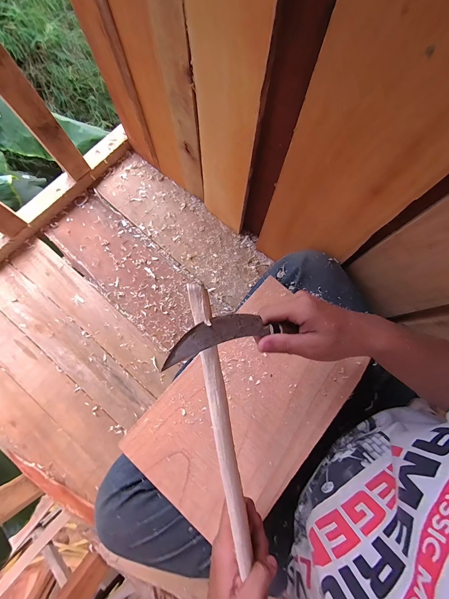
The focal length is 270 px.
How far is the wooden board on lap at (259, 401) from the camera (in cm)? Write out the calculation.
Edges: (369, 359), (206, 538)
True span ~ 34.3 cm
Span in pixels = sqrt((369 - 206)**2 + (538 - 359)**2) = 242 px
Distance from the camera = focal length * true span / span in pixels = 270 * 34.3 / 242 = 38.3 cm
